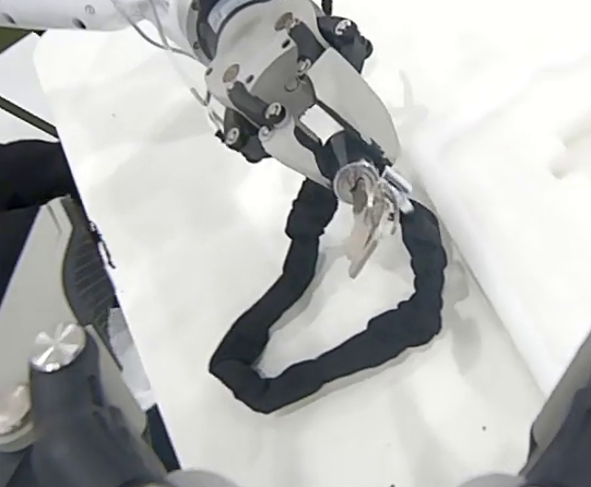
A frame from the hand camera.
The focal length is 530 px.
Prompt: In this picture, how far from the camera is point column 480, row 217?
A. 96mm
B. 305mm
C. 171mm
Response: B.

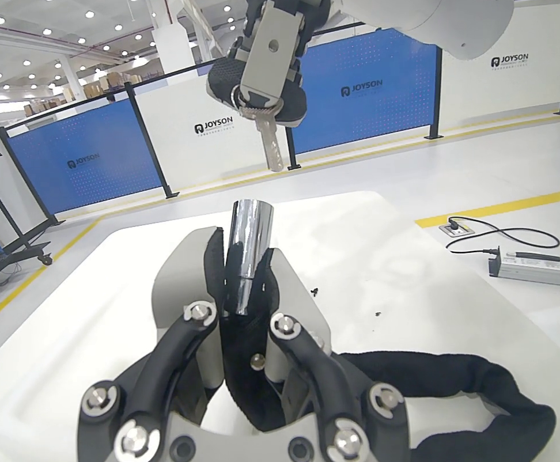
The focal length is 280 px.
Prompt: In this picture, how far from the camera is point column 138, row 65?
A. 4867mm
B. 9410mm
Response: A.

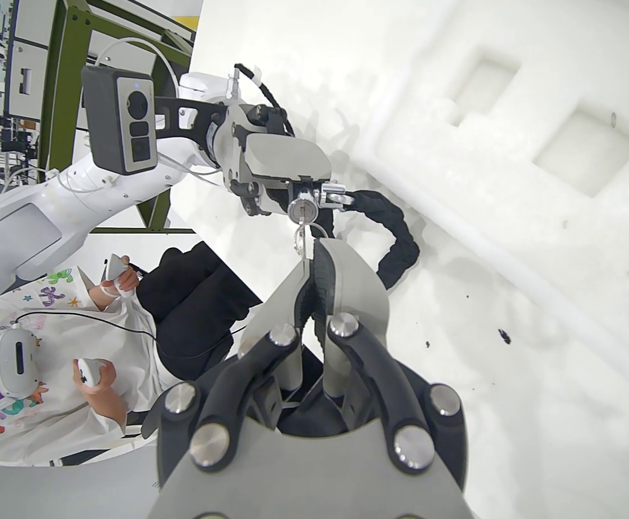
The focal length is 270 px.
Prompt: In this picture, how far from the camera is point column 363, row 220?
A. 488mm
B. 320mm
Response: B.

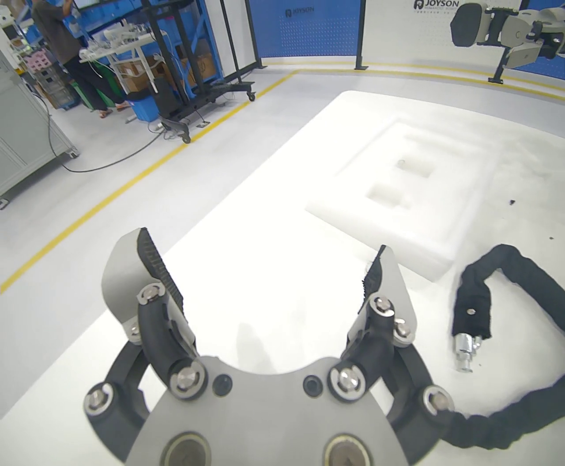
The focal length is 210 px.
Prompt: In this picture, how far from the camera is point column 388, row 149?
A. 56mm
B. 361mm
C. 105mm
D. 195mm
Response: B.

